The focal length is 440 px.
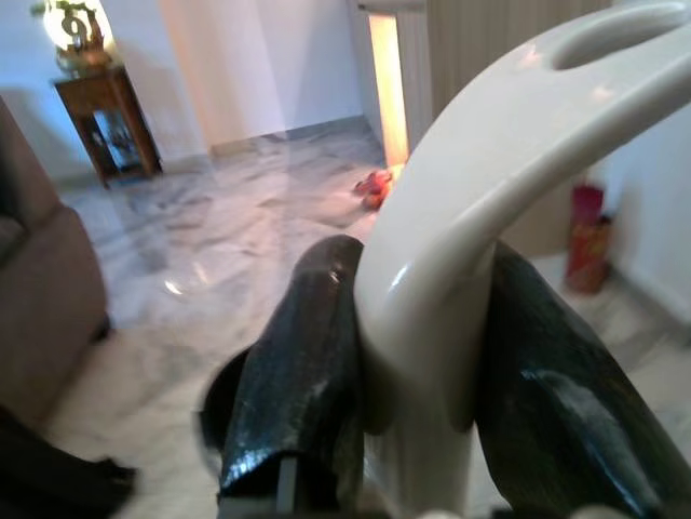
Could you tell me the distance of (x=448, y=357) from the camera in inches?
2.44

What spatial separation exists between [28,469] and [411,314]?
110.4 cm

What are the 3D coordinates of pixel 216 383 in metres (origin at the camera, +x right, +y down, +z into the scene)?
(-0.246, 0.246, 0.820)

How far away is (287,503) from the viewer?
2.92 inches

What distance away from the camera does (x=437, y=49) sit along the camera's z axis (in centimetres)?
105.1

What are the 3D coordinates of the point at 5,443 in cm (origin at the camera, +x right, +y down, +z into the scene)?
(-67.0, 37.5, 85.6)

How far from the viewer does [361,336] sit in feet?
0.214

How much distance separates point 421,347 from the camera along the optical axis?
0.199 ft

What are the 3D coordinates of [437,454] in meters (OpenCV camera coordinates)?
(0.016, 0.035, 0.075)

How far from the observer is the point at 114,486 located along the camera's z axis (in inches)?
36.44

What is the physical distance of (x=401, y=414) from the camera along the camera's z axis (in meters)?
0.068

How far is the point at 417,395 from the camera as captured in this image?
65mm

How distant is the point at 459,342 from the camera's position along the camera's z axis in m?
0.061
